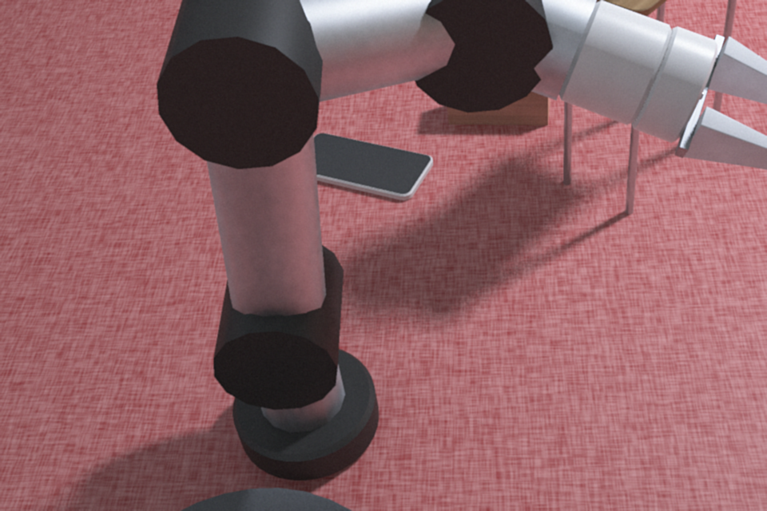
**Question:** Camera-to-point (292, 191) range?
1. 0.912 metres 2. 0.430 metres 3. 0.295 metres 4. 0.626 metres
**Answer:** 4

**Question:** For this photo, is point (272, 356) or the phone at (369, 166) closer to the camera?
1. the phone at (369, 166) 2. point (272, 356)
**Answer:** 2

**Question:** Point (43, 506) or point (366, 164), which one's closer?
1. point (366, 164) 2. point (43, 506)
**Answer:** 2

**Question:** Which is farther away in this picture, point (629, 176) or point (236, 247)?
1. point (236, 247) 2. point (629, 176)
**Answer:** 2

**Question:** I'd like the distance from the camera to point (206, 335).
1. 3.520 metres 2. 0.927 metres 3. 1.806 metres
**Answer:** 2

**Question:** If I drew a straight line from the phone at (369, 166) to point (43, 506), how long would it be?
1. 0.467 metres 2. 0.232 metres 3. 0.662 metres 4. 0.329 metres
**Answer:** 1

